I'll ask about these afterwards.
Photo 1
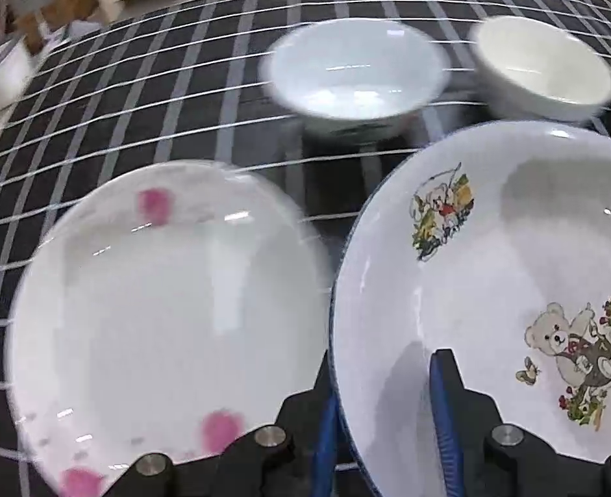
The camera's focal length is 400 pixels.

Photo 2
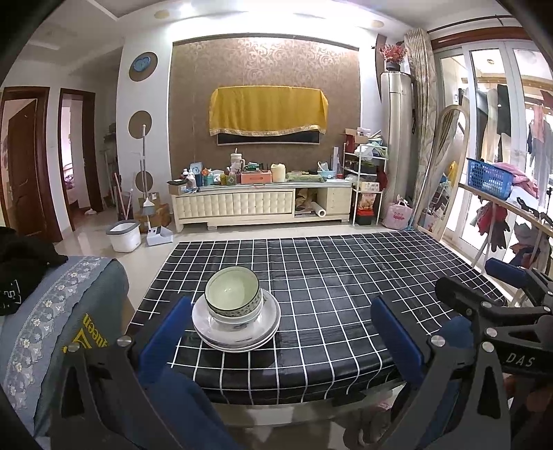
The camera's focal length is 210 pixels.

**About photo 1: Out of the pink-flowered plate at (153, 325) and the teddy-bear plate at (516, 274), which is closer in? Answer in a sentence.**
Between the teddy-bear plate at (516, 274) and the pink-flowered plate at (153, 325), the nearer to the camera turns out to be the teddy-bear plate.

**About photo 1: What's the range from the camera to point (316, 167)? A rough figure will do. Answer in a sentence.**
The z-distance from the camera to point (316, 167) is 26 cm.

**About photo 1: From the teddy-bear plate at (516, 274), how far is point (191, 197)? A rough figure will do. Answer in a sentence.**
The real-world distance between the teddy-bear plate at (516, 274) and point (191, 197) is approximately 16 cm.

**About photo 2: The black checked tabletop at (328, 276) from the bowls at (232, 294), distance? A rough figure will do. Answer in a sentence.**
Measured point to point, the black checked tabletop at (328, 276) and the bowls at (232, 294) are 32 cm apart.

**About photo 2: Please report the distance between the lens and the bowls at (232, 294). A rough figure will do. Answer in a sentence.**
From the lens, the bowls at (232, 294) are about 36 cm away.

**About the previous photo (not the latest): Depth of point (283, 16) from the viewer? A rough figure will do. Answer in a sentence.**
The estimated depth of point (283, 16) from the camera is 36 cm.

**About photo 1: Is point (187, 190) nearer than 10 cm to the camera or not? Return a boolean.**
false

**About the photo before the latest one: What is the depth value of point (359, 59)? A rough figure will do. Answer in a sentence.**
The camera is separated from point (359, 59) by 26 cm.

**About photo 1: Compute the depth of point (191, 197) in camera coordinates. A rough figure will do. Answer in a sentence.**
The picture puts point (191, 197) at a depth of 21 cm.

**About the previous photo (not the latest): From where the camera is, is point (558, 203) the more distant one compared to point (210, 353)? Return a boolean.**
false

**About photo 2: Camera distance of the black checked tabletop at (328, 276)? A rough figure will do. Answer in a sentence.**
The z-distance from the camera to the black checked tabletop at (328, 276) is 59 cm.

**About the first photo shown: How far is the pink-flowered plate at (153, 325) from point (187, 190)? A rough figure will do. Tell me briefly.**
Straight-line distance, the pink-flowered plate at (153, 325) to point (187, 190): 7 cm.

